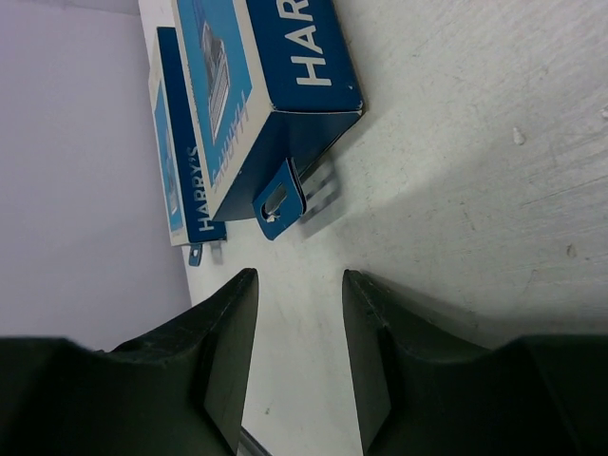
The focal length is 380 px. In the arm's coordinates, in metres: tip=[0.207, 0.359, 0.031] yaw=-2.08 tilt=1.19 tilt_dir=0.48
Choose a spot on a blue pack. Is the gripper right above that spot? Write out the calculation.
Blue pack: pixel (275, 97)
Going straight down, the gripper lands at: (343, 263)
Offset right in the image ~ 0.010 m, after correcting for the viewing angle (in raw pixels, the point is left of the landing spot)
Offset up in the image ~ 0.066 m
Image right, in the arm's axes = (cos(yaw), sin(yaw)) = (cos(-2.08), sin(-2.08)) = (-0.487, -0.873)
Image up, in the arm's axes = (-sin(yaw), cos(yaw)) = (0.873, -0.487)
Move = offset right * image right + offset up * image up = 0.010 * (-0.487, -0.873) + 0.066 * (0.873, -0.487) = (0.053, -0.041) m
Target = tip + move = (0.207, 0.359) + (0.053, -0.041) = (0.260, 0.318) m
Length of the move = sqrt(0.053**2 + (-0.041)**2) = 0.067 m
Lined up (within 0.02 m)? 0.067 >= 0.02, so no
